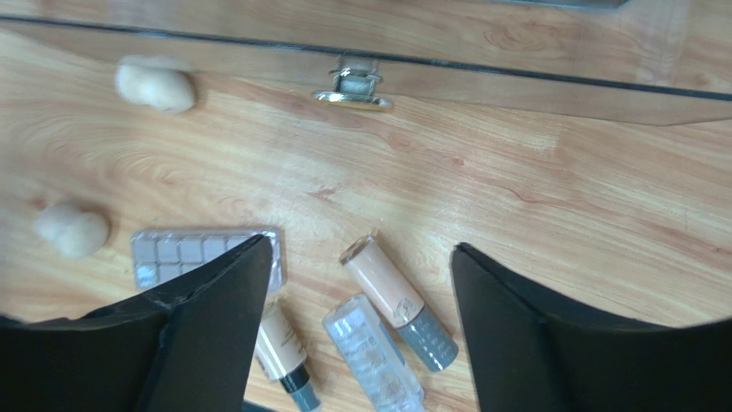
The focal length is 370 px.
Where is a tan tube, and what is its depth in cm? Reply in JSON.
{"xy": [392, 295], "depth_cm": 28.0}
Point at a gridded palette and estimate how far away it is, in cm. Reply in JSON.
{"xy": [171, 252], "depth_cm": 31.2}
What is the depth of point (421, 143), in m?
0.293
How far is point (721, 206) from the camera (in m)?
0.276
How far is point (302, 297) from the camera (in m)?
0.318
